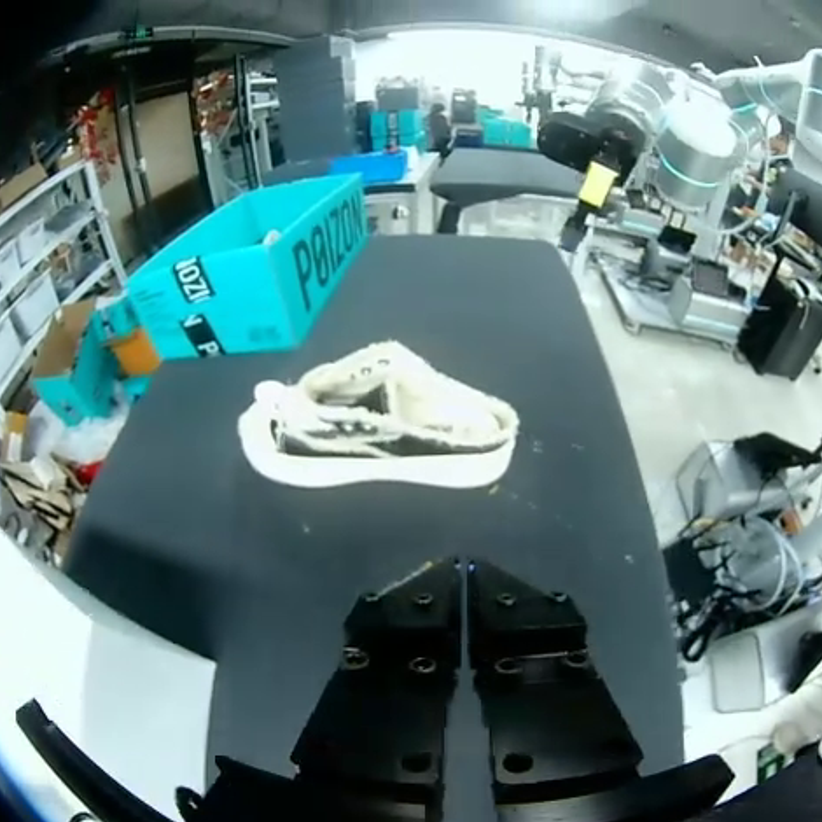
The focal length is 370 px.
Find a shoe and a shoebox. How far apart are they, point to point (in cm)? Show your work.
Shoe: at (306, 432), depth ≈ 28.7 cm
Shoebox: at (245, 280), depth ≈ 36.7 cm
Gap in the image plane ≈ 22.8 cm
Depth gap = 36.7 - 28.7 = 8.0 cm
Distance = √(gap in the image plane² + depth gap²) = √(22.8² + 8.0²) = 24.2 cm
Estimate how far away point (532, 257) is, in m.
0.65
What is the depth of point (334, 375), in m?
0.30
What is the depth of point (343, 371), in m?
0.30
